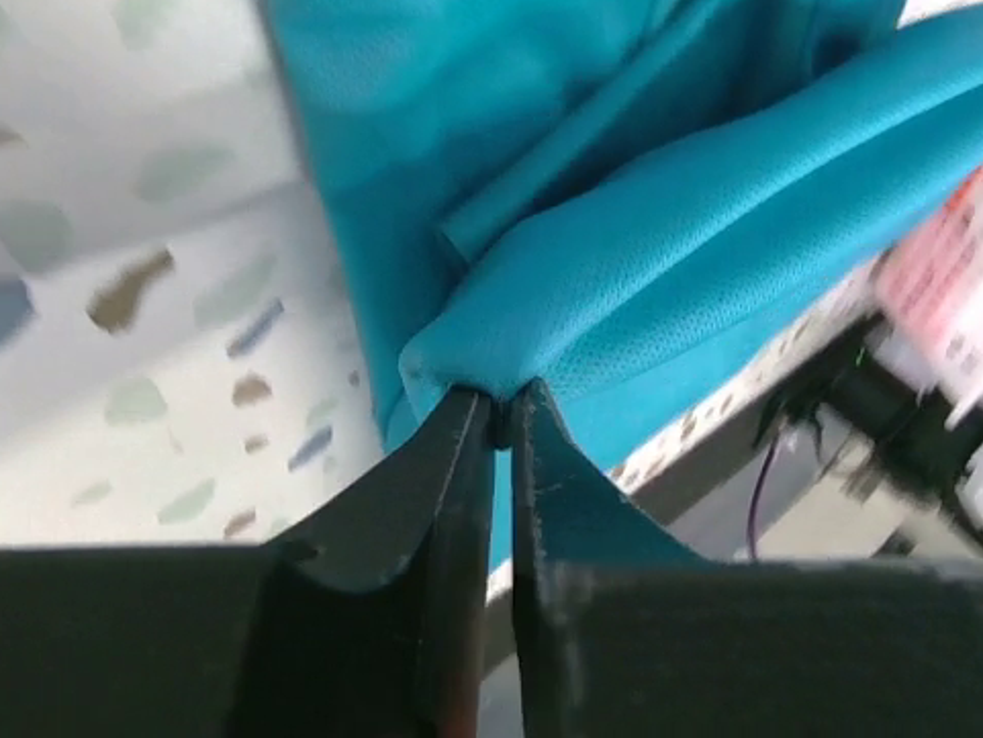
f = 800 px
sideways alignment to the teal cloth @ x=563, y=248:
1.1 centimeters right
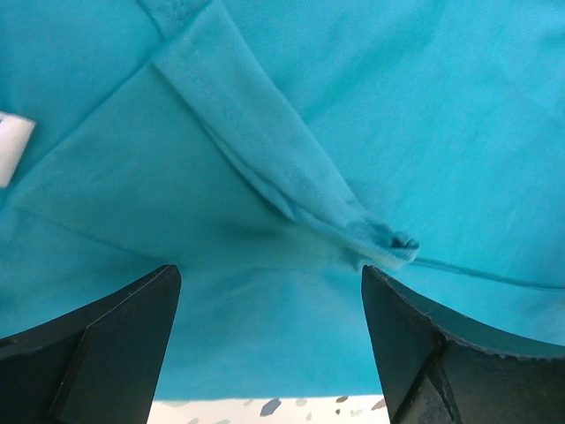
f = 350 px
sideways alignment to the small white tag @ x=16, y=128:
8.7 centimeters left
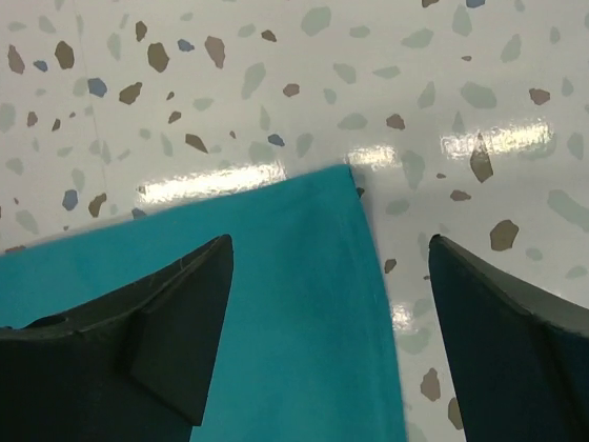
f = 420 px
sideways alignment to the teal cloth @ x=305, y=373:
1.7 centimeters left
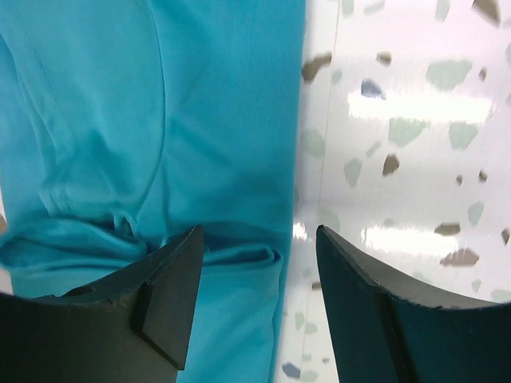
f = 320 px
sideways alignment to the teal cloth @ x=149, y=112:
6.4 centimeters left
